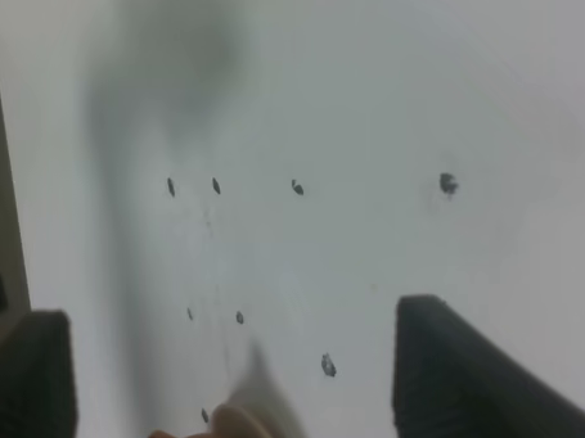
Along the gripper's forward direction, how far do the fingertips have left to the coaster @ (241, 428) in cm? 24.6 centimeters.
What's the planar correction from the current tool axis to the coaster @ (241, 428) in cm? 2.1 centimeters right, 24.1 centimeters down.
